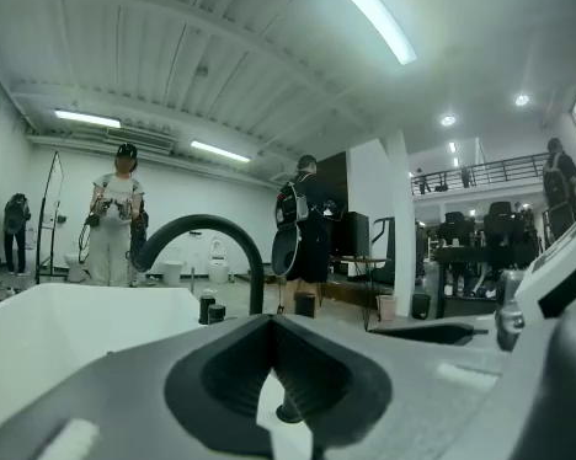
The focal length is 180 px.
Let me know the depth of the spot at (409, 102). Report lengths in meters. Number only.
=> 2.153
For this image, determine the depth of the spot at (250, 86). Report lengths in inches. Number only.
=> 81.3
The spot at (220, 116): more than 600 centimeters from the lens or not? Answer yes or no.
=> no
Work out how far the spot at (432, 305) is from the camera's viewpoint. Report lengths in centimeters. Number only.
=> 234.8
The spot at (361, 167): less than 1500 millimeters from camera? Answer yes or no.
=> no
